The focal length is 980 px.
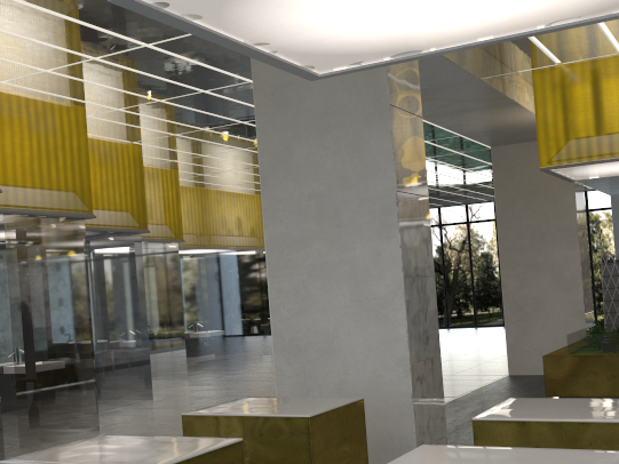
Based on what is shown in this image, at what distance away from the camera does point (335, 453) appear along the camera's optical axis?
9835 mm

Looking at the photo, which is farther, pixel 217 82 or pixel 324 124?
pixel 217 82

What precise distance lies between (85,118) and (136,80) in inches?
77.2

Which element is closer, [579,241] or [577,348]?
[577,348]

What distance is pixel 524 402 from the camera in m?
9.84

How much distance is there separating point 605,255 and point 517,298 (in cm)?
390

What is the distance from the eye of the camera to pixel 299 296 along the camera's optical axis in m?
12.6

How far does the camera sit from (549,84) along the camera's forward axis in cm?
1966

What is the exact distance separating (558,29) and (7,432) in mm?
12411

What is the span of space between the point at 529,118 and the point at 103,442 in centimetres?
1557

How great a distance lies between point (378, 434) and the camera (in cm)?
1228

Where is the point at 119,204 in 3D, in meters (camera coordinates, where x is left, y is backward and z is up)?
(4.00, -21.62, 0.66)

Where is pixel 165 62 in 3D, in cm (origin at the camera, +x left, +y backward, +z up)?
(211, -1521, 260)

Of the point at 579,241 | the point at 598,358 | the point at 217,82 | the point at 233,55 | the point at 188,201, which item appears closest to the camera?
the point at 233,55

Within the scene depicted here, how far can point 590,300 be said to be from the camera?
85.9 ft

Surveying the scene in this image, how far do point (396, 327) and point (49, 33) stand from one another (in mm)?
5668

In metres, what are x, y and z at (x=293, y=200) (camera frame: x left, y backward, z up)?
(0.20, -12.70, 0.39)

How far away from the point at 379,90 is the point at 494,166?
13.9 meters

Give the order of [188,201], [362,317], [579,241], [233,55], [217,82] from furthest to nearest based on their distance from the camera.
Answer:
[188,201], [579,241], [217,82], [233,55], [362,317]

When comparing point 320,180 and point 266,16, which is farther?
point 320,180

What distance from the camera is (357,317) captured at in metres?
12.4

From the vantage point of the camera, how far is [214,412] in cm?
979

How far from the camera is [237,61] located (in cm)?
1582
